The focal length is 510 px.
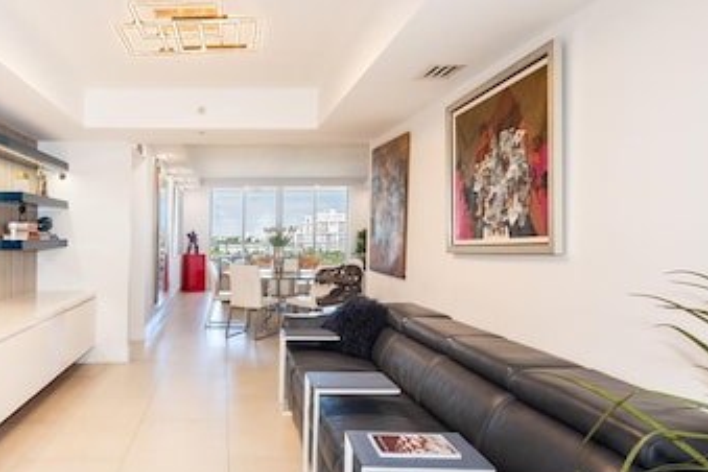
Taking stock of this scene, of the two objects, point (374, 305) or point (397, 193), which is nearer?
point (374, 305)

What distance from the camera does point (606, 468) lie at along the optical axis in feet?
6.10

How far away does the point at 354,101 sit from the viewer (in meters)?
4.04

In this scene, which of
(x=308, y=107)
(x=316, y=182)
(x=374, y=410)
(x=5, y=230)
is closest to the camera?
(x=374, y=410)

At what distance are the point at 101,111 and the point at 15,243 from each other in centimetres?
149

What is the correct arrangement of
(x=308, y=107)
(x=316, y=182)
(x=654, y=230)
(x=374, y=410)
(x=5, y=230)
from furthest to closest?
1. (x=316, y=182)
2. (x=308, y=107)
3. (x=5, y=230)
4. (x=374, y=410)
5. (x=654, y=230)

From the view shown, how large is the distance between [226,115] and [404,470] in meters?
3.75

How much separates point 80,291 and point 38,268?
1.74 ft

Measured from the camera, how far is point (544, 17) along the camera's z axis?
266 cm

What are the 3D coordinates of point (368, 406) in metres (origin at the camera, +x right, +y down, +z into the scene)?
(0.04, 0.95, 3.00)

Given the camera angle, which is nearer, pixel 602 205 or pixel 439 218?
pixel 602 205

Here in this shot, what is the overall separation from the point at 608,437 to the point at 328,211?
34.8 feet

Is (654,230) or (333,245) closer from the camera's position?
(654,230)

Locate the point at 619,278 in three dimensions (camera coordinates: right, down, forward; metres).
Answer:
(1.05, 0.17, 2.44)

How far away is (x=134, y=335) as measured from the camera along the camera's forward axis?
6105 mm

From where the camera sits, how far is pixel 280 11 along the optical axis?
315 cm

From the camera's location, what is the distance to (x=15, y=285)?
172 inches

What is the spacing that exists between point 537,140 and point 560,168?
23 centimetres

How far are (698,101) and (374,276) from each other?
4.12m

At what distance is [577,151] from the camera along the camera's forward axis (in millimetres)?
2663

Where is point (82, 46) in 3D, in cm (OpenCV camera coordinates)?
(-207, -145, 345)

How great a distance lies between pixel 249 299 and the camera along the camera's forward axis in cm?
687

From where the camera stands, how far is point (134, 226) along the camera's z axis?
226 inches
